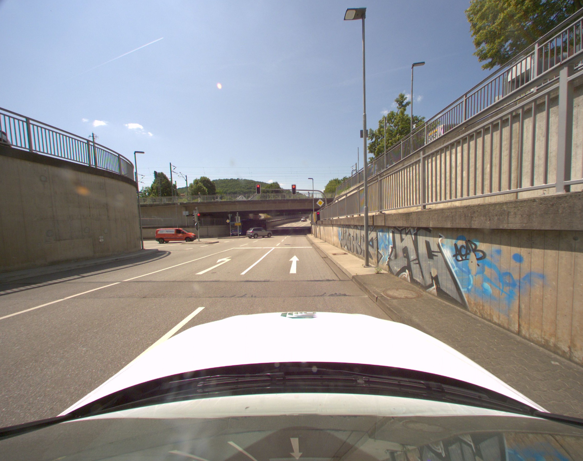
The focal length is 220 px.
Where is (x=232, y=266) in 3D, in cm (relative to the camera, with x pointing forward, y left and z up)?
(907, 264, -152)

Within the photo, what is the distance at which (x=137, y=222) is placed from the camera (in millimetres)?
15444

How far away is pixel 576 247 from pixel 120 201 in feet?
55.7

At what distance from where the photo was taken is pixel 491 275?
2.98 meters

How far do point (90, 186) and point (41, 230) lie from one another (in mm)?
3029

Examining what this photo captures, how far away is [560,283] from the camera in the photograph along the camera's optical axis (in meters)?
2.19

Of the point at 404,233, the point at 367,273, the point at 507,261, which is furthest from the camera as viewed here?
the point at 367,273

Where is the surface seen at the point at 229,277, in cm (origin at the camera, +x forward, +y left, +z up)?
(689, 210, -150)

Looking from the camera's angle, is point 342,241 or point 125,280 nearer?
point 125,280

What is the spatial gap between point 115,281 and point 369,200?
8.69 metres

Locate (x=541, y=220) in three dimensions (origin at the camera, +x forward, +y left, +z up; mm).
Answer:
(2245, -2529, 87)

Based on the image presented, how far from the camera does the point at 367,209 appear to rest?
843 centimetres

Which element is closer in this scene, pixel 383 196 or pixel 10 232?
pixel 383 196

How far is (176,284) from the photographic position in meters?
6.07

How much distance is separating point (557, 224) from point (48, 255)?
46.4 feet

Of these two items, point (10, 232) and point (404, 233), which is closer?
point (404, 233)

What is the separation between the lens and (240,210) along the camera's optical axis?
1657 inches

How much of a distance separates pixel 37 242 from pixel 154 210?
34.9 metres

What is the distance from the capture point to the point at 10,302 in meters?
4.67

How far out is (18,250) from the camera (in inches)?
308

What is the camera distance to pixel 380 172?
676 centimetres

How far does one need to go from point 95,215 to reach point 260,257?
8488mm

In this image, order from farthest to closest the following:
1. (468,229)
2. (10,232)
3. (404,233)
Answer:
(10,232)
(404,233)
(468,229)
